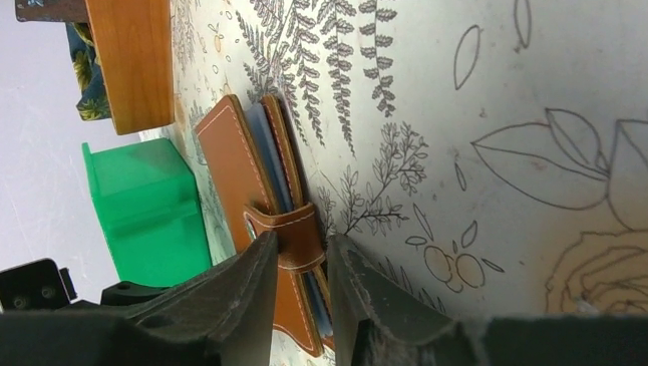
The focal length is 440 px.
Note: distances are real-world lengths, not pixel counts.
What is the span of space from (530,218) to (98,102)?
327 millimetres

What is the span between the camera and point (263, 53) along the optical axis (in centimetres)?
16.6

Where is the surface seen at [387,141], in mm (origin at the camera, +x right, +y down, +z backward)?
(16, -11, -112)

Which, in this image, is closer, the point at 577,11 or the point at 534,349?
the point at 534,349

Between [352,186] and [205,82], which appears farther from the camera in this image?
[205,82]

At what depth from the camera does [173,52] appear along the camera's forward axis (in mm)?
306

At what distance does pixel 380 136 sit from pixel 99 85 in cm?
27.2

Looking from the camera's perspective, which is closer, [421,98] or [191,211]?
[421,98]

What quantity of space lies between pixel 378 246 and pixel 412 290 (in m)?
0.02

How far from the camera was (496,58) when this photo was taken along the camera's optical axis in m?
0.08

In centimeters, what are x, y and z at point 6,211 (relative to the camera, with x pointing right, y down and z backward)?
(-49.8, 4.4, -65.3)

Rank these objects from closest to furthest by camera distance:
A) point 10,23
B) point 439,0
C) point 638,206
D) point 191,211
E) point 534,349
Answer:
point 534,349
point 638,206
point 439,0
point 191,211
point 10,23

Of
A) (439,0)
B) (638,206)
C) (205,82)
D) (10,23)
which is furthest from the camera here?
(10,23)

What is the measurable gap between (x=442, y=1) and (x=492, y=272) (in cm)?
5.6

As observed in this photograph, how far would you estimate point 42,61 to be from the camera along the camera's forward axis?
2.246 ft

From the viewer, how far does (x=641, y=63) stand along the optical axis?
59mm

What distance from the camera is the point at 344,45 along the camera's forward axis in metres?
0.12

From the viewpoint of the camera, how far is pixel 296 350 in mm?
237

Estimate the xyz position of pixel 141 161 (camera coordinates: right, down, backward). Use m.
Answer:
(-0.164, -0.019, -0.382)

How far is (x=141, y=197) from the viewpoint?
0.34 m

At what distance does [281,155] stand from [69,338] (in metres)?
0.13

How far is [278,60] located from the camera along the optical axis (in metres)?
0.16

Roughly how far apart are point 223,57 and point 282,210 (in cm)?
9.3
